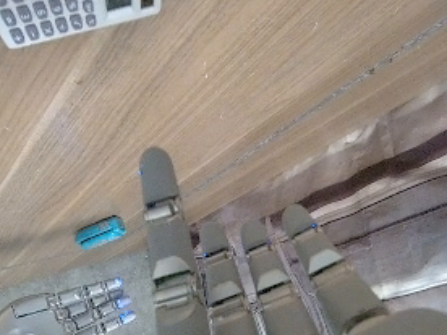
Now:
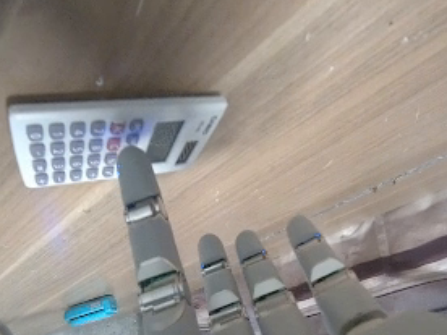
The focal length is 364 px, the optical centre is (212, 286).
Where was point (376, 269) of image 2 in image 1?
[380, 172]
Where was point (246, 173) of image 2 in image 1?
[231, 37]
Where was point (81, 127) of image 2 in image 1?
out of view
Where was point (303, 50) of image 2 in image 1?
out of view
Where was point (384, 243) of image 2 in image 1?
[388, 144]
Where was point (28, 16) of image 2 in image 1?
out of view
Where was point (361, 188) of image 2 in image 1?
[357, 69]
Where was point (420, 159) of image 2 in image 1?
[415, 26]
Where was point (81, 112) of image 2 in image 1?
out of view
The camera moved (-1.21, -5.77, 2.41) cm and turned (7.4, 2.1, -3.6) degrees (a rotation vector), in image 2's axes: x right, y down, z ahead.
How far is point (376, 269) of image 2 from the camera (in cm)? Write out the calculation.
Match in image 1: (380, 172)
Lens distortion: small, but non-square pixels can throw off triangulation
Depth ≈ 69.3 cm
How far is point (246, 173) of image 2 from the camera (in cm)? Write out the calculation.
Match in image 1: (231, 37)
Lens distortion: small, but non-square pixels can throw off triangulation
Depth ≈ 26.7 cm
